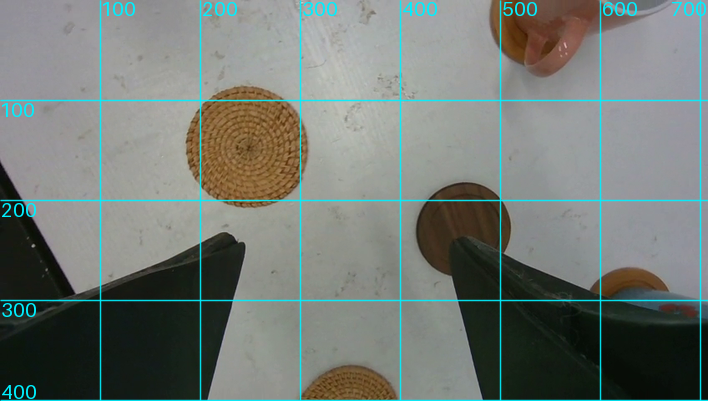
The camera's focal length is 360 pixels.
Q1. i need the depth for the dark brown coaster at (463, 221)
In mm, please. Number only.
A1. 341

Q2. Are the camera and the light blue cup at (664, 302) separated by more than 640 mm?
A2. no

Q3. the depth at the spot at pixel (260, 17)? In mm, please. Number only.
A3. 316

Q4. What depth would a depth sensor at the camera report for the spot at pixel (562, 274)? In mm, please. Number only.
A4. 357

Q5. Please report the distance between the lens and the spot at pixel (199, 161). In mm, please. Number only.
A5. 323

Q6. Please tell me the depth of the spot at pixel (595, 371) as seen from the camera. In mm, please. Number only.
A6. 63

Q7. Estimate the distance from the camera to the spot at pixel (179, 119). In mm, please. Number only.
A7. 322

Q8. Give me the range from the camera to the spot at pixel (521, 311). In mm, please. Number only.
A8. 90

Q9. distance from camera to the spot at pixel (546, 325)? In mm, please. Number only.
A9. 79

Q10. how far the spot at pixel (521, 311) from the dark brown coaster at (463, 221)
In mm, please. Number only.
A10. 259

